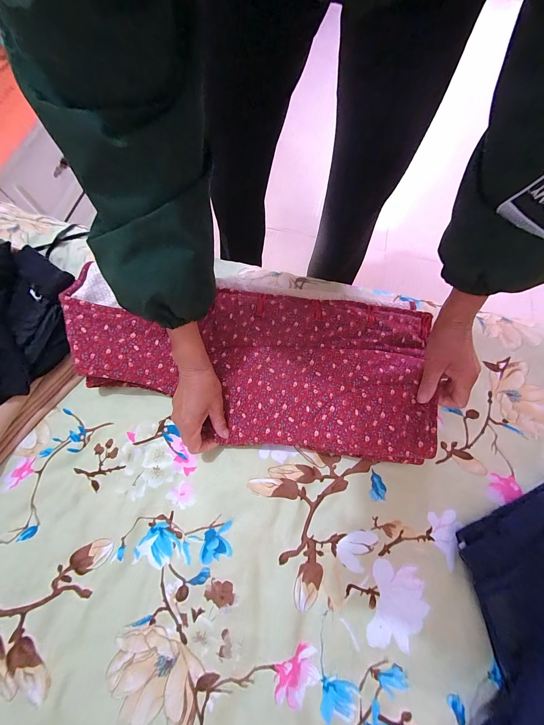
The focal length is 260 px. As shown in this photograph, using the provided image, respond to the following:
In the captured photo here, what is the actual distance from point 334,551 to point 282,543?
0.234 feet

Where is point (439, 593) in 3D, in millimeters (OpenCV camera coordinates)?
(218, 299, 343)

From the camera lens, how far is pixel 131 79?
0.20m

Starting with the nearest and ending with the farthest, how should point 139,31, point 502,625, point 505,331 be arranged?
point 139,31
point 502,625
point 505,331

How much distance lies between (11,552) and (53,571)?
2.54 inches

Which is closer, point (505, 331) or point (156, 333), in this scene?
point (156, 333)

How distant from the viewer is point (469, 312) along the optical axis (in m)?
0.33

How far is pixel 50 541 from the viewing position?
36.9cm

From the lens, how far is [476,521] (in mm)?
358

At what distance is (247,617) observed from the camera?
0.34 m

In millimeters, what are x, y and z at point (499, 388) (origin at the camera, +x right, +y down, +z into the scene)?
(368, 42, 427)

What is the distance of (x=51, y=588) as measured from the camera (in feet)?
1.16

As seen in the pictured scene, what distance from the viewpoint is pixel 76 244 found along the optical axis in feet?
1.67

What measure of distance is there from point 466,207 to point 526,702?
523 millimetres

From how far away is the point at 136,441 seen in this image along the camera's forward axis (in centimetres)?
40.2

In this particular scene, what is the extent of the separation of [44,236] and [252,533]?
64.9cm

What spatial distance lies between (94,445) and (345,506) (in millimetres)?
384

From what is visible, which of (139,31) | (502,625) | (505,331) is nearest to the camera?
(139,31)

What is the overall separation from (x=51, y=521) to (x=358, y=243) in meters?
0.72

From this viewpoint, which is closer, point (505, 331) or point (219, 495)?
point (219, 495)

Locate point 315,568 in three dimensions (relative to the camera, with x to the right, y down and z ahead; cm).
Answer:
(5.9, 27.7, 35.6)

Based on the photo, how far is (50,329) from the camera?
1.275 feet
